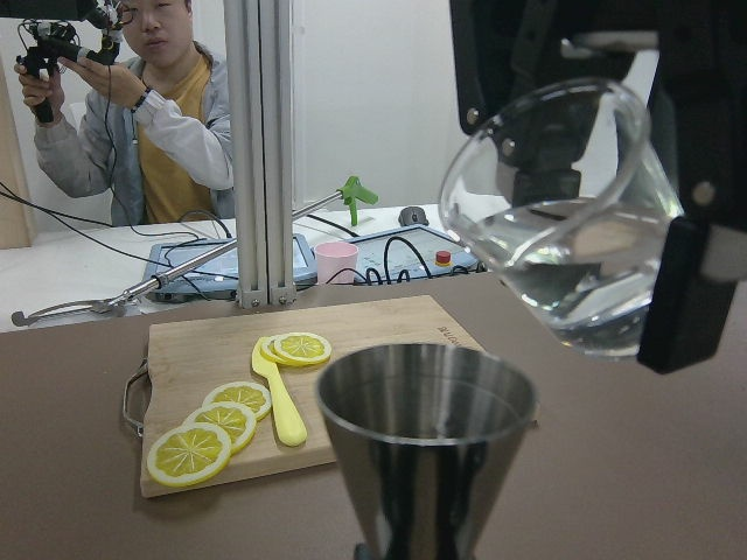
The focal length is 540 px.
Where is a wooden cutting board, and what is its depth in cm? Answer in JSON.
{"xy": [195, 356], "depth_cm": 52.7}
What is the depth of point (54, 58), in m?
0.956
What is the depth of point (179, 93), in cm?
123.3
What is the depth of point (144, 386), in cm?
50.3
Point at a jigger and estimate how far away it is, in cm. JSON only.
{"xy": [426, 420], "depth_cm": 21.0}
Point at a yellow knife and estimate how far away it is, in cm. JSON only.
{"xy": [288, 425], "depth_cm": 42.4}
